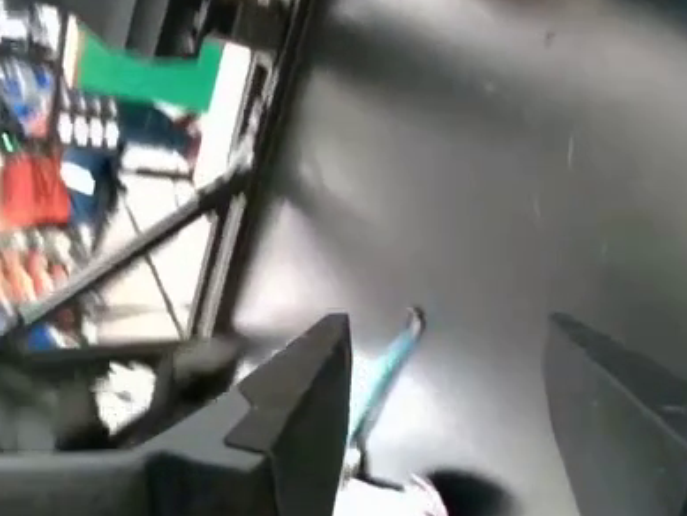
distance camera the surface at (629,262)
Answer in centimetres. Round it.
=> 25
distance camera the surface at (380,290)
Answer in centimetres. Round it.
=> 42
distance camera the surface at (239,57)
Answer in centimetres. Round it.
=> 59
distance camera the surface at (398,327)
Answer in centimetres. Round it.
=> 40
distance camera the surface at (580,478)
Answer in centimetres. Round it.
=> 9
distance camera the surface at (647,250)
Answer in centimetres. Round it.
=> 24
